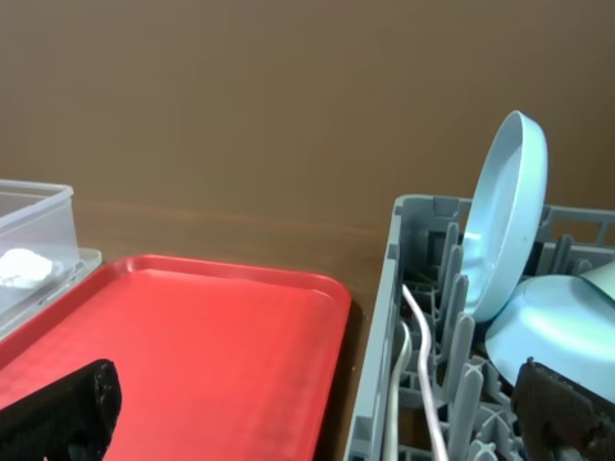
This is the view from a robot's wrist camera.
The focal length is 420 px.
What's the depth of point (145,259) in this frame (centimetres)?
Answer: The depth is 51.8 centimetres.
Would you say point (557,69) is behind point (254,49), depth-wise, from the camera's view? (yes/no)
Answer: No.
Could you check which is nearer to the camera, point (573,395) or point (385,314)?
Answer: Point (573,395) is closer to the camera.
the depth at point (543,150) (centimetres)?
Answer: Roughly 28.1 centimetres.
